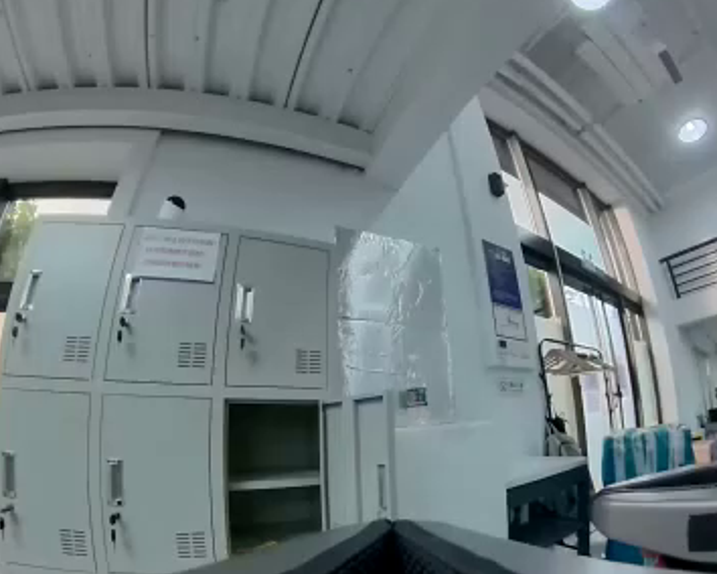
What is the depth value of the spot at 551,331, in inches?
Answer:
97.0 inches
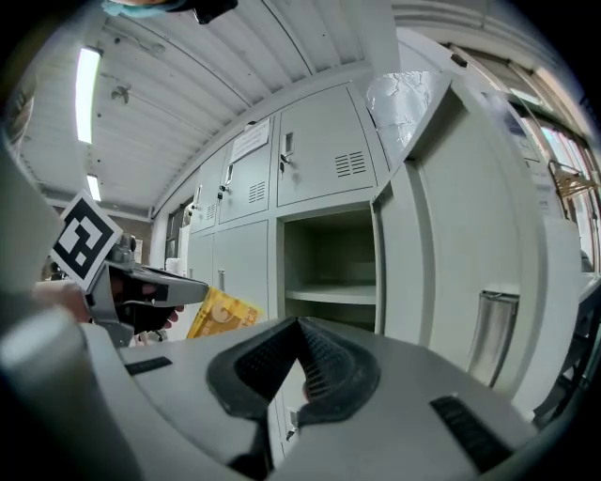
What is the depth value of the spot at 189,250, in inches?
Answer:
24.1 inches
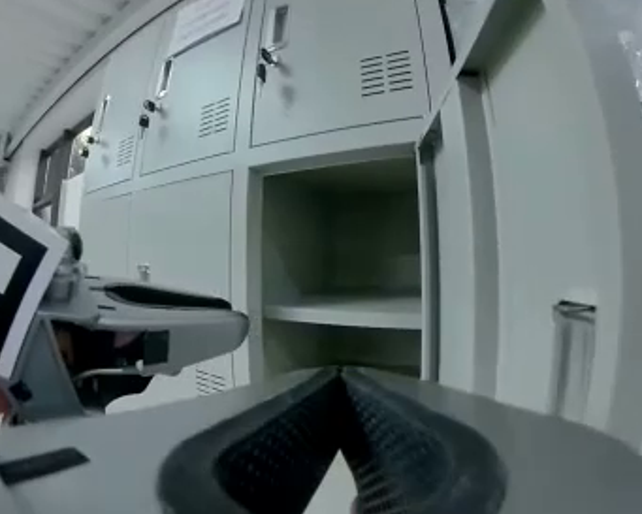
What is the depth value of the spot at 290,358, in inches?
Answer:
20.3 inches
